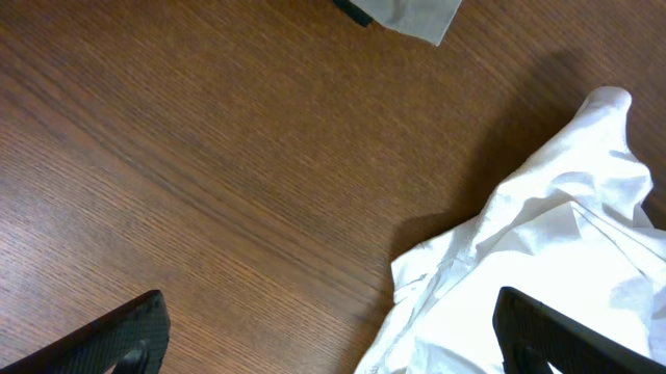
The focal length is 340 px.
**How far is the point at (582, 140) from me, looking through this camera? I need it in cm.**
19.9 cm

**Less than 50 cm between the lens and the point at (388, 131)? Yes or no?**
yes

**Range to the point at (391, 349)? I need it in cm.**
21.6 cm

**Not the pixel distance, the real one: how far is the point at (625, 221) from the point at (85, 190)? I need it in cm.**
33.8 cm

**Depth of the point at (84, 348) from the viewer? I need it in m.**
0.065 m

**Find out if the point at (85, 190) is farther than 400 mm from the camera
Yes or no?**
no

